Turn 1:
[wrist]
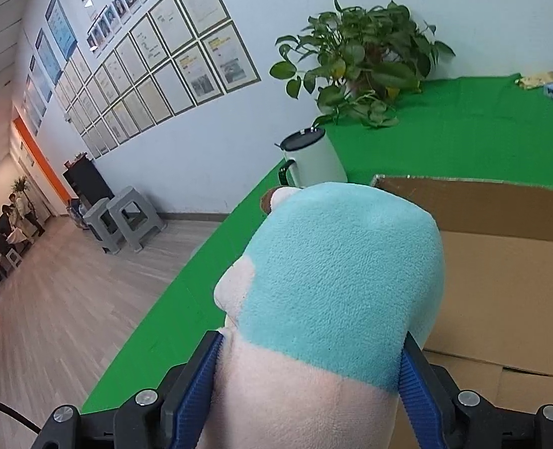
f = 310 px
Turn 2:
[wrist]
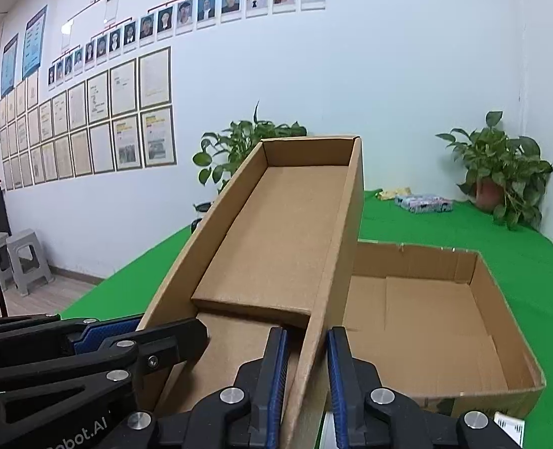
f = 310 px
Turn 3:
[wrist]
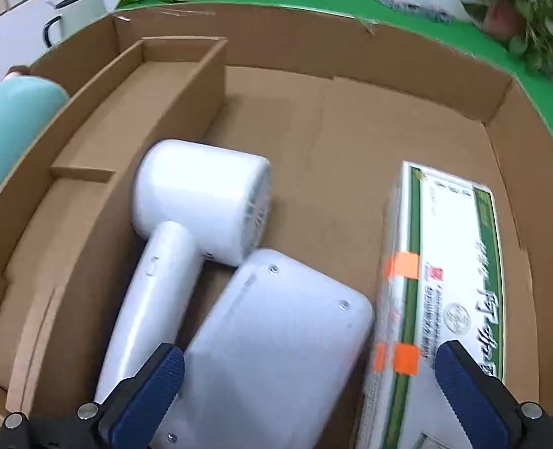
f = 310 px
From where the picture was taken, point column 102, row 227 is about 12 cm away.
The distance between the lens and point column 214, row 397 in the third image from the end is 9 cm.
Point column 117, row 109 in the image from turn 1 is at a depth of 201 cm.
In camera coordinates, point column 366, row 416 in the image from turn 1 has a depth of 8 cm.
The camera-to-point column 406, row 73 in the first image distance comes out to 62 cm.
